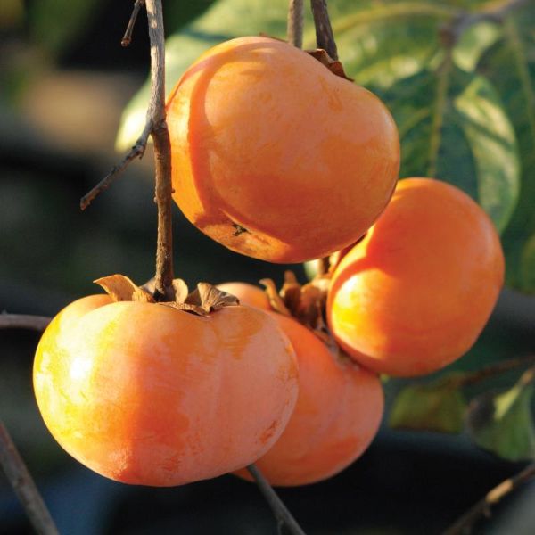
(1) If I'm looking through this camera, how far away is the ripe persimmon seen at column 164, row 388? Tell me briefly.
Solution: Close to 42.0 cm.
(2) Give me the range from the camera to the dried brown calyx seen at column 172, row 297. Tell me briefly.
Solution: It's about 45.0 cm away.
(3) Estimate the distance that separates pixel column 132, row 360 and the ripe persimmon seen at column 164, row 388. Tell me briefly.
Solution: roughly 1.2 cm
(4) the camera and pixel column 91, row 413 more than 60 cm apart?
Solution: no
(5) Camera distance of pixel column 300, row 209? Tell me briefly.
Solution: 42.8 cm or so.
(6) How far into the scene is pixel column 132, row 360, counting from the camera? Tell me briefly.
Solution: Roughly 41.9 cm from the viewpoint.
